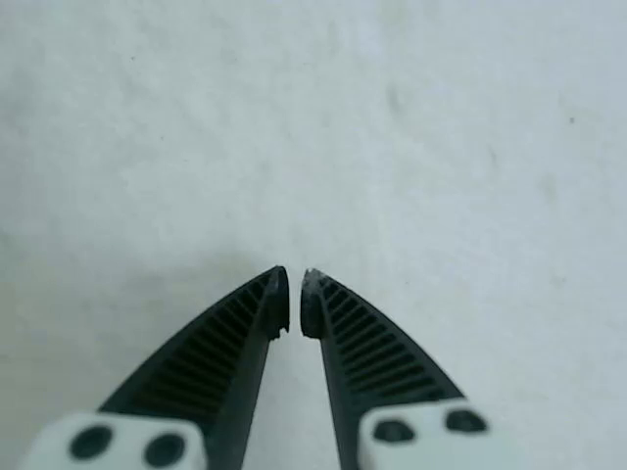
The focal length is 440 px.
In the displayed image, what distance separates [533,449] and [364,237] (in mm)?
110

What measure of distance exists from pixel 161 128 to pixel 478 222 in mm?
134

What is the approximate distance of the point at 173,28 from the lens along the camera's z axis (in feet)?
0.567

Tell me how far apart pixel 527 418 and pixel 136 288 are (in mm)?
161

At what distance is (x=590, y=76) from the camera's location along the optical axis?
213 millimetres

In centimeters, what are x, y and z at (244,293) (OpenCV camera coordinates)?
(-2.3, 1.7, 12.6)

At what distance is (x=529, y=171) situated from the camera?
198mm

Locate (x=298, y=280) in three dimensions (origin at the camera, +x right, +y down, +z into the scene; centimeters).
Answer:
(-1.0, 1.7, 16.8)

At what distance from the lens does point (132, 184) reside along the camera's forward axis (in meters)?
0.161

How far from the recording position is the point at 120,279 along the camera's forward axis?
0.509 ft

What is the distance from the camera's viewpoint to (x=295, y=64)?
0.182 metres

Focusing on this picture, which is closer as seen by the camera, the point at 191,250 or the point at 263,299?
the point at 263,299

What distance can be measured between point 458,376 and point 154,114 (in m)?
0.156

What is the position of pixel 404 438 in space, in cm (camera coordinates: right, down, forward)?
(1.4, 3.5, 7.6)

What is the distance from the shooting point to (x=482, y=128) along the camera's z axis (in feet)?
0.643

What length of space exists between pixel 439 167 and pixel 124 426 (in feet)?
0.503

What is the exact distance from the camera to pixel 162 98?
16.8 centimetres

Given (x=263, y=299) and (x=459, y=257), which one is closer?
(x=263, y=299)

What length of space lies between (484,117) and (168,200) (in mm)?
139

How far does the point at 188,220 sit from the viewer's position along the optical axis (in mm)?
163

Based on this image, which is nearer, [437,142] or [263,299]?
[263,299]
